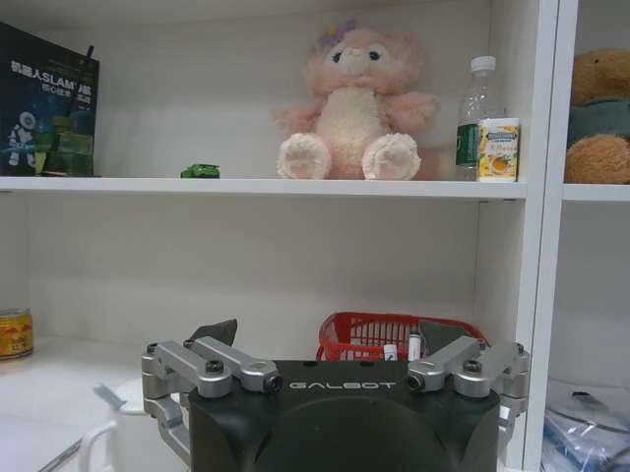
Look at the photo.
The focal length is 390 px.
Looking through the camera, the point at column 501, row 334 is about 51.0 cm away.
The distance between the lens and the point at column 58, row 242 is 85.9 cm.
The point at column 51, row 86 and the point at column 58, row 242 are 33.7 cm apart.
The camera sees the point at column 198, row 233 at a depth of 78.6 cm.
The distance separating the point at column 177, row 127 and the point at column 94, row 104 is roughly 19.5 cm.
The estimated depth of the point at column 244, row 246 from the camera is 76.7 cm.
